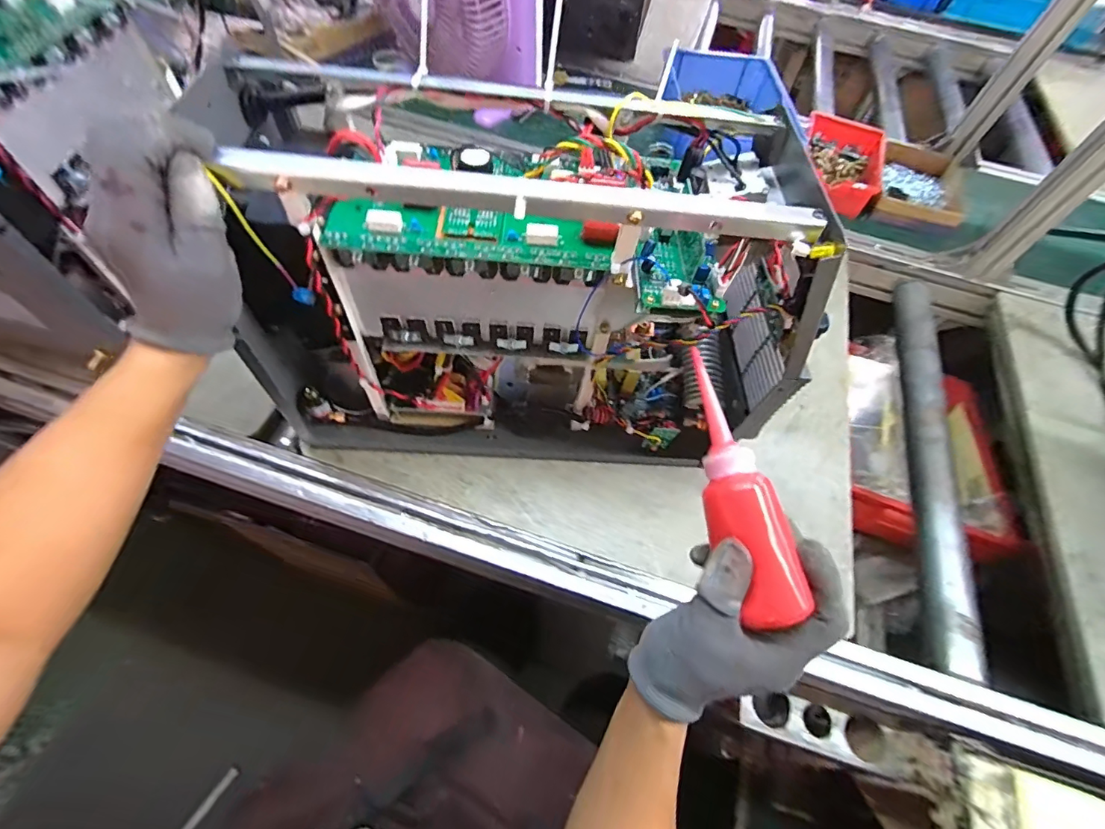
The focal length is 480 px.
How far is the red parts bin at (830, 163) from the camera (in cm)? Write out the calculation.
Opposite edges: (846, 119), (846, 218)
Actual size ≈ 17.2 cm
Apparent size = 218 - 119 = 99 px
Depth = focal length × actual size / apparent size = 480 × 17.2 / 99 = 83.4 cm
